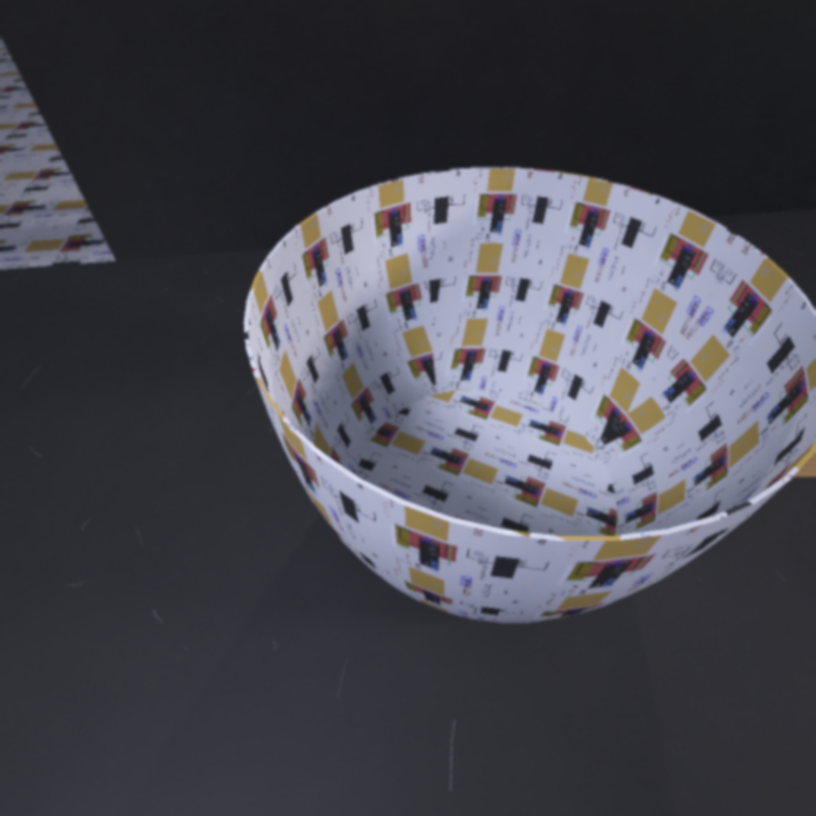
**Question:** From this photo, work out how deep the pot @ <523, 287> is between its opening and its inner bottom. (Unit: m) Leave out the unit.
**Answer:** 0.149

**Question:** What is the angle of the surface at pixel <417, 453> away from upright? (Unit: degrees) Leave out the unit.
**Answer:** 90

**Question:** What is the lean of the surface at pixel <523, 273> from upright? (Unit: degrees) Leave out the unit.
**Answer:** 8

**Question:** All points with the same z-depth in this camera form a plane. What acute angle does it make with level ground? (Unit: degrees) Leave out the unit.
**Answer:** 41

